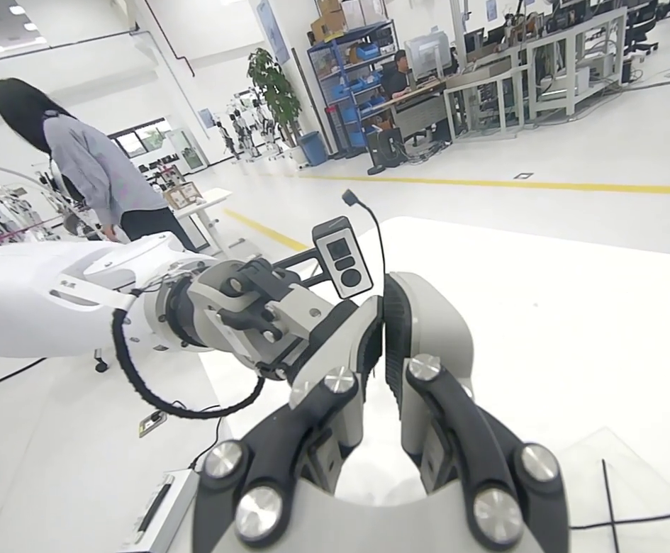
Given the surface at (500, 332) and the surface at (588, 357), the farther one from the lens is the surface at (500, 332).
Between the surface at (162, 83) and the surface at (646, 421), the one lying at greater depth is the surface at (162, 83).
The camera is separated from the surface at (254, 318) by 213 millimetres.
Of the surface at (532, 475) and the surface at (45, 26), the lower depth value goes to the surface at (532, 475).
